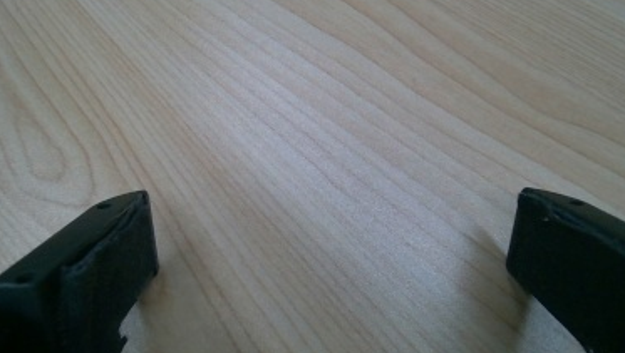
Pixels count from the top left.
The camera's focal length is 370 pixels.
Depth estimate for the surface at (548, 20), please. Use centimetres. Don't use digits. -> fourteen centimetres
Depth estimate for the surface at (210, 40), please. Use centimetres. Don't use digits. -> thirteen centimetres
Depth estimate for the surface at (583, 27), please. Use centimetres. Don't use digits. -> fourteen centimetres
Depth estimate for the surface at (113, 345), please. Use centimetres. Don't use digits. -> seven centimetres
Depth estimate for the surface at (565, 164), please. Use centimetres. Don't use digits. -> eleven centimetres
